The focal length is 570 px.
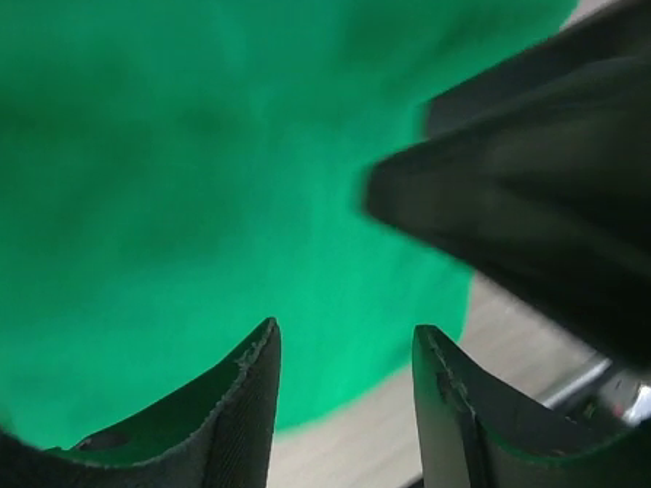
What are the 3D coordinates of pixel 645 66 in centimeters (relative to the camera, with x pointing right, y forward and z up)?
(5.7, 9.8, 3.2)

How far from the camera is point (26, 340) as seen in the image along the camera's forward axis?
0.599ft

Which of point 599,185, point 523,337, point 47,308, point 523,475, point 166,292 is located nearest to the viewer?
point 523,475

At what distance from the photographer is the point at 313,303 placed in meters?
0.245

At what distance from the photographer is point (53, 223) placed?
17.4 cm

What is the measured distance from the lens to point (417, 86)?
23.0 centimetres

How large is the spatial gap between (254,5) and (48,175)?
0.080 meters

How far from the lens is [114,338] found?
0.655 feet

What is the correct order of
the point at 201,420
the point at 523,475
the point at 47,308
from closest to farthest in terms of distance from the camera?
1. the point at 523,475
2. the point at 201,420
3. the point at 47,308

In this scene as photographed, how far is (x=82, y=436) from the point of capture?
0.209 m

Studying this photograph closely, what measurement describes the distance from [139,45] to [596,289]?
0.450 ft

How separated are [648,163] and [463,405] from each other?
58mm

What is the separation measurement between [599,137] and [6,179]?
0.151 metres

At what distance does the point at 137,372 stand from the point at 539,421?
6.54 inches

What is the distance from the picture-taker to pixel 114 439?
0.075 m

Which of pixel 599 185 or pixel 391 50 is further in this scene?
pixel 391 50

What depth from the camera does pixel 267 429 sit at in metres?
0.119

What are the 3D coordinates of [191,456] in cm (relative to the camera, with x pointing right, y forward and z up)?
(-1.5, 6.6, -2.4)

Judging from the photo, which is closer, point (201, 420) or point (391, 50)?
point (201, 420)

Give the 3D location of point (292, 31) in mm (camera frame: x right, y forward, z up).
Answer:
(-11, 191, 70)

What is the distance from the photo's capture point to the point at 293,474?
290 millimetres

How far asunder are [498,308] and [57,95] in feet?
0.852

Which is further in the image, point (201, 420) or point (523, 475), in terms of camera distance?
point (201, 420)
